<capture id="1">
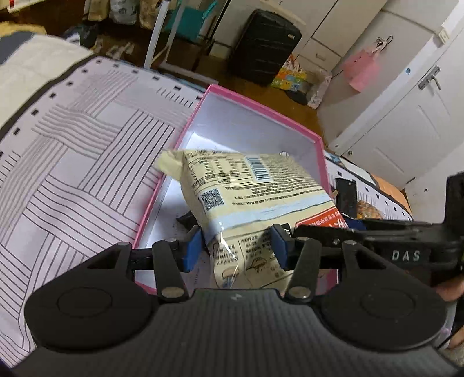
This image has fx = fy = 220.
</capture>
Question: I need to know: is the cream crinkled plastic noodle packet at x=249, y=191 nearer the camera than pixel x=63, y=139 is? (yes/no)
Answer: yes

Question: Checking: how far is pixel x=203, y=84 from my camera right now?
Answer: 121 centimeters

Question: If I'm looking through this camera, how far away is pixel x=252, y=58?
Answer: 133 centimeters

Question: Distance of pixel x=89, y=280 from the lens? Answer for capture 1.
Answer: 6 centimeters

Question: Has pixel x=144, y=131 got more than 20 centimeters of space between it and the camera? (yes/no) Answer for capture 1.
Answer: yes

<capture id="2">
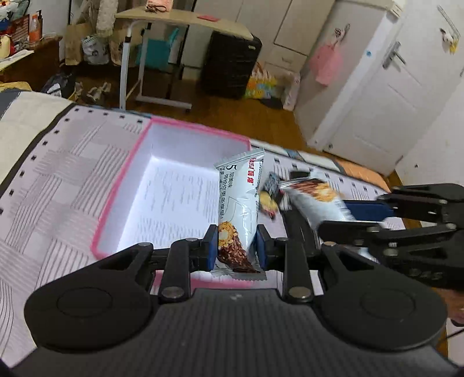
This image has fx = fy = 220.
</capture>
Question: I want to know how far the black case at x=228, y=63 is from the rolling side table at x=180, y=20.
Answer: 78 centimeters

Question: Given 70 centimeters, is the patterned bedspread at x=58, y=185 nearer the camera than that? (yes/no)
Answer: yes

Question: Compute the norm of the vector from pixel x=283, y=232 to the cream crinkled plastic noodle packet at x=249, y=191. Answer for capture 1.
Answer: 5 centimeters

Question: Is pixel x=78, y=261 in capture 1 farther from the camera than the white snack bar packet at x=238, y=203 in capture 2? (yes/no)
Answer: yes

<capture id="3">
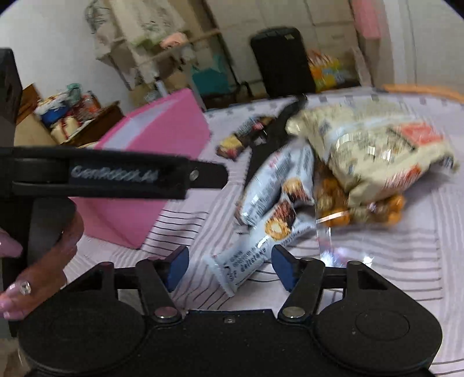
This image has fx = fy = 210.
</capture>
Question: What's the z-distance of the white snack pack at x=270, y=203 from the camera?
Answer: 20 centimeters

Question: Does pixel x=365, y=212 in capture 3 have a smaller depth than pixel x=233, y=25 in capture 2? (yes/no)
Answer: yes

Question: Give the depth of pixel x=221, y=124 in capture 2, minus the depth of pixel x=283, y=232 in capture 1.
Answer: 125 centimeters

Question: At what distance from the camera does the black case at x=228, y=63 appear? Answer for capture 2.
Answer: 140 centimeters

